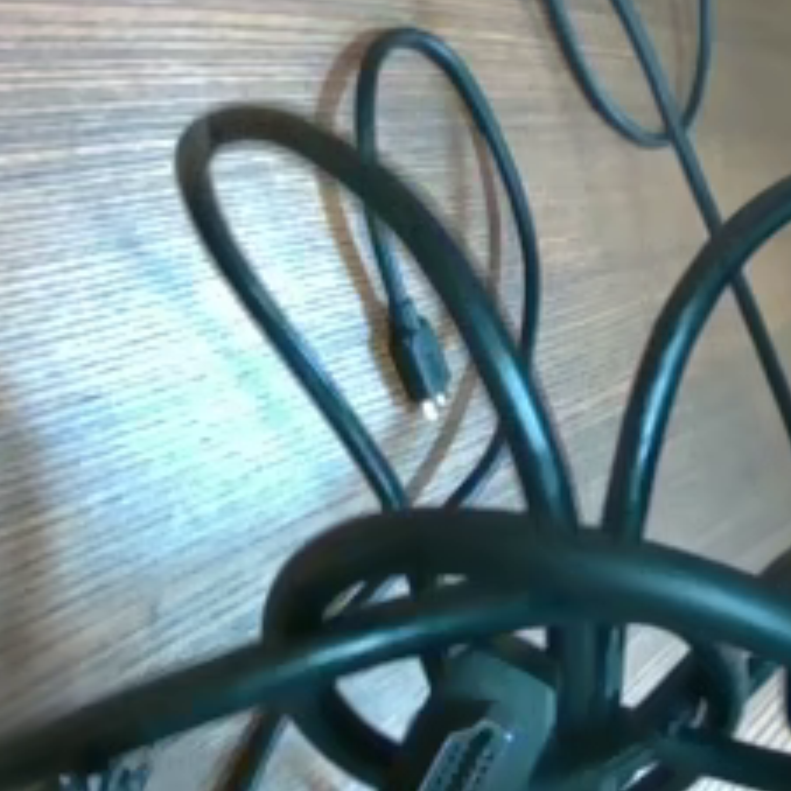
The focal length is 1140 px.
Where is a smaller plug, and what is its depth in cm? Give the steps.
Position in the image: (414, 351)
Edges: (400, 306), (436, 412)
Size in the image = √((436 - 400)² + (412 - 306)²) = 112 px
Real size ≈ 3.3 cm
Distance = focal length · real size / size in the image = 1140 · 3.3 / 112 = 33.6 cm
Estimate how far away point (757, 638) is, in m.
0.089
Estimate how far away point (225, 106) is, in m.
0.273
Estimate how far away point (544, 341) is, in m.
0.388
